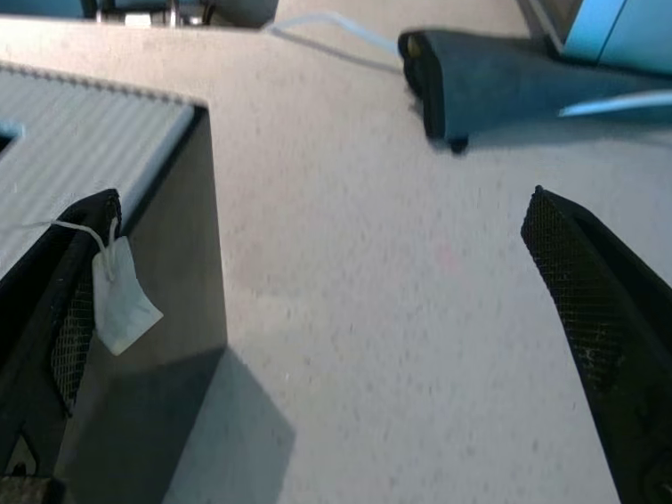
Checking: how far is the folded dark cloth at 510,81 from my camera right now, in centimeters?
40.8 cm
If I'm looking through this camera, how far away is the point at 164,36, in centimeters?
48.1 cm
Next, the distance between the folded dark cloth at 510,81 and the point at 133,408. [centimeters]
33.9 cm
the depth at the point at 376,178, in centimeters?
38.9 cm
Estimate how far from the lens the point at 530,134 is. [centimeters]
42.8 cm
